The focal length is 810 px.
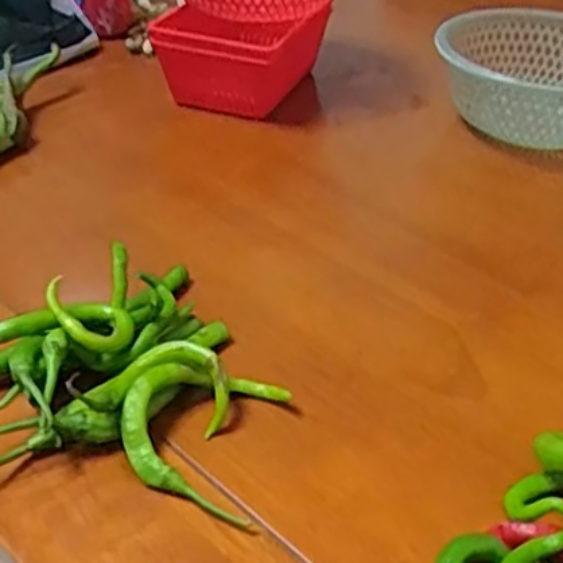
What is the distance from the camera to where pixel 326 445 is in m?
0.397

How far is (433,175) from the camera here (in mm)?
620

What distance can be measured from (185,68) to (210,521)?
43.3 centimetres

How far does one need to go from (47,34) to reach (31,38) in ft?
0.077

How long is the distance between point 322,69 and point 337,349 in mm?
398

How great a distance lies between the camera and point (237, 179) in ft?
1.955

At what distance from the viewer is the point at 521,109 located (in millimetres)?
607

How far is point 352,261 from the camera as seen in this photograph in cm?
52.0

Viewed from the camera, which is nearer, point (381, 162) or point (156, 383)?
point (156, 383)

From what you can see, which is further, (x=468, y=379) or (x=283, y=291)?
(x=283, y=291)

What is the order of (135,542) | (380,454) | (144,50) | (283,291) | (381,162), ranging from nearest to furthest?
(135,542) < (380,454) < (283,291) < (381,162) < (144,50)

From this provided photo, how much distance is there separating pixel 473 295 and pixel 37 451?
26.7 cm

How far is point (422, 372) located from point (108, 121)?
37.1 cm

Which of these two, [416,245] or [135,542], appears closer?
[135,542]

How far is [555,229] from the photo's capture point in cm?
56.3

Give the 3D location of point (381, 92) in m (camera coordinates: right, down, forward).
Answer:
(0.092, -0.174, 0.738)

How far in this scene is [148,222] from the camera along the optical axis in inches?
21.60

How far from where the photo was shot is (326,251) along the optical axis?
1.740ft

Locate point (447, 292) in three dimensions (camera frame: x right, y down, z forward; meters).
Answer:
(0.102, 0.007, 0.495)

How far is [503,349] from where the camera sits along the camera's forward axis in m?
0.454

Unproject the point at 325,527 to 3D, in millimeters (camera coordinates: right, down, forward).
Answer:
(19, 108, 359)

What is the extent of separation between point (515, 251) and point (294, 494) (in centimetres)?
25.4

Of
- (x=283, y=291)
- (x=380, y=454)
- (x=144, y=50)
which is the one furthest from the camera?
(x=144, y=50)
